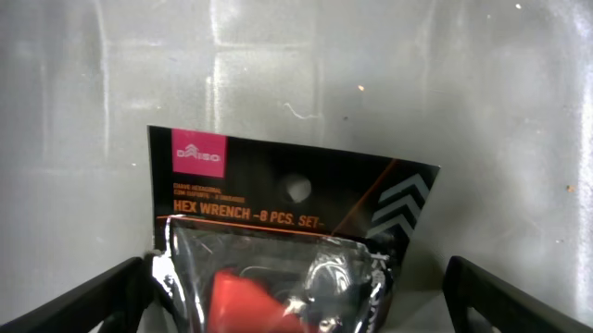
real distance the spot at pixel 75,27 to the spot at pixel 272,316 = 11.0 cm
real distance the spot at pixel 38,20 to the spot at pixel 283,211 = 10.2 cm
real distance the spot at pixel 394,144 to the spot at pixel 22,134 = 12.3 cm
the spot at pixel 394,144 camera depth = 9.8 cm
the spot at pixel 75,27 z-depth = 9.8 cm
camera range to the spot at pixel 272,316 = 8.0 cm
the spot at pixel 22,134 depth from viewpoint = 9.9 cm
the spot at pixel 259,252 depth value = 8.3 cm
